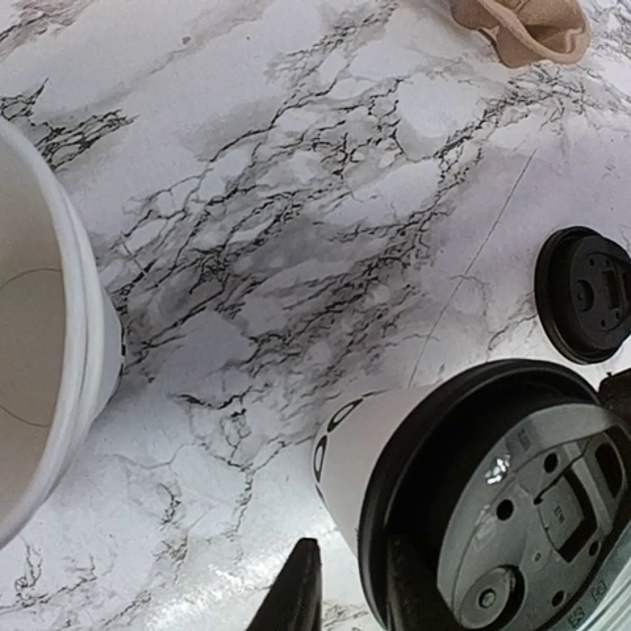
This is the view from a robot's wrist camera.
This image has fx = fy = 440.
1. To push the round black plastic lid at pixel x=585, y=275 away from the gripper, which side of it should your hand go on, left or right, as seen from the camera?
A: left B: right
A
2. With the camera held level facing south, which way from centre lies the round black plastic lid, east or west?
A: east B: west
B
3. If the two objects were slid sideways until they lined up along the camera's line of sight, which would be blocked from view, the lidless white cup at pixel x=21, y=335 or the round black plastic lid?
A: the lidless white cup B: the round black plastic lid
B
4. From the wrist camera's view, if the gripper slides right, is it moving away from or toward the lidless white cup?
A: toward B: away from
B
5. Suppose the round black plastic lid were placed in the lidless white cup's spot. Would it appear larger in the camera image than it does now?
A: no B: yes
B
